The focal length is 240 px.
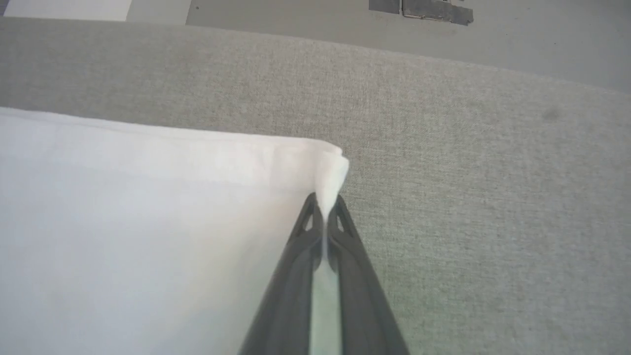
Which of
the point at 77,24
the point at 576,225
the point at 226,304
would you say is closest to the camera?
the point at 226,304

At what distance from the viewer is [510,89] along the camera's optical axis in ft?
0.48

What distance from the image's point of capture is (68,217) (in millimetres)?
109

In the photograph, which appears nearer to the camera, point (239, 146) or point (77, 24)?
point (239, 146)

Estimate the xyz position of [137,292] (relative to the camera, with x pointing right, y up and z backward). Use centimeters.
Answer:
(-7.7, -5.1, -10.3)

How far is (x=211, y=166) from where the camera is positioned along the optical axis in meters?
0.12

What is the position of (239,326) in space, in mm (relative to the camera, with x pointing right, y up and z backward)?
(-32, -64, -103)

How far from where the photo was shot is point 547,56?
0.55 m

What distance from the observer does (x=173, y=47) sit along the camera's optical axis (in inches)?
5.74

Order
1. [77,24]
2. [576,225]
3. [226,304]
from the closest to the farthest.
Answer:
[226,304]
[576,225]
[77,24]

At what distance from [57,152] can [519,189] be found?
0.24m

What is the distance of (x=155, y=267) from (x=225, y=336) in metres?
0.04

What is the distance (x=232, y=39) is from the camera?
0.503 feet

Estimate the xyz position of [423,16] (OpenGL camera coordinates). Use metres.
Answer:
(0.248, 0.369, -0.553)

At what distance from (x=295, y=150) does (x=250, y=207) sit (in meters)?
0.04

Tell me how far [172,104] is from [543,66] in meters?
0.76

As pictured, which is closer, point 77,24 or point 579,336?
point 579,336

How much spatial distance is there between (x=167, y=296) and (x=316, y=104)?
0.12 m

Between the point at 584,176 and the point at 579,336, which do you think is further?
the point at 584,176

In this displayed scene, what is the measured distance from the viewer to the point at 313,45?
0.15m

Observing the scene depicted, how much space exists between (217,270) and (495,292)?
130mm

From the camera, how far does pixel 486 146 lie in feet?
0.44

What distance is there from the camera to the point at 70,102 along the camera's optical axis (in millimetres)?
128
